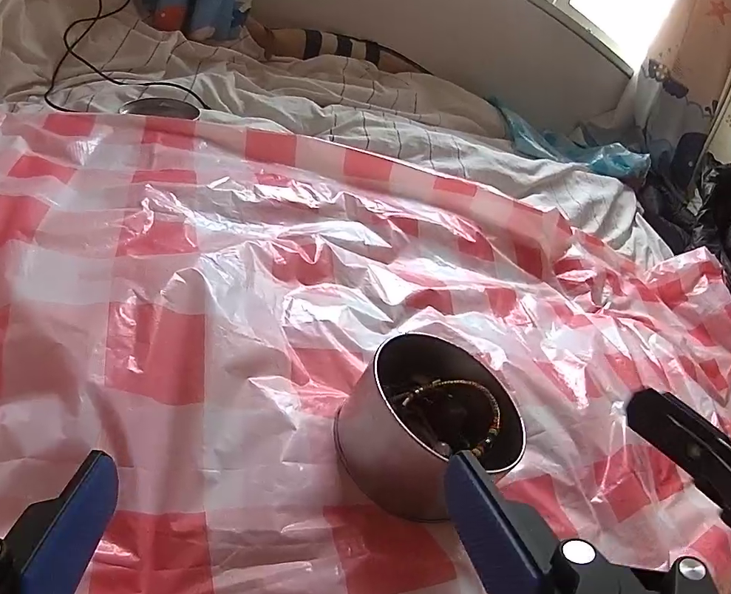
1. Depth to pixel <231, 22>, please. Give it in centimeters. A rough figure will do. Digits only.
73
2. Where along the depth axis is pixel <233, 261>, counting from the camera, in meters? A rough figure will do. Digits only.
0.30
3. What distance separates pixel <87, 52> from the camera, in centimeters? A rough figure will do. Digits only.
51
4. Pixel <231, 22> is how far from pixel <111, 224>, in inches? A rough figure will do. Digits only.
26
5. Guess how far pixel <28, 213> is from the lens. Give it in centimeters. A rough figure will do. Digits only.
24
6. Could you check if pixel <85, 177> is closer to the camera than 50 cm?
yes
